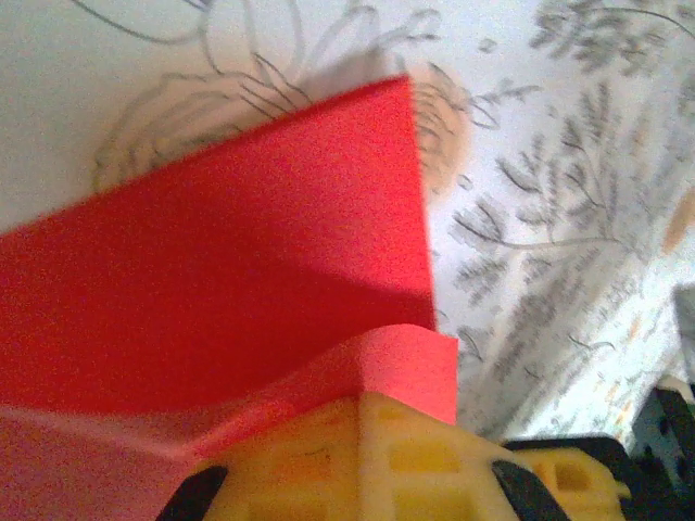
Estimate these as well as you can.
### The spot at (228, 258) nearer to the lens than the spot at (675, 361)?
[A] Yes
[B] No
A

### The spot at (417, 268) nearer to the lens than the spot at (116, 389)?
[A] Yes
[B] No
B

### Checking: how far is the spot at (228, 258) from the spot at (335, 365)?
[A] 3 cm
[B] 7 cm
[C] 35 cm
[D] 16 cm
A

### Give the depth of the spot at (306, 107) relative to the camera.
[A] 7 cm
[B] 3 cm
A

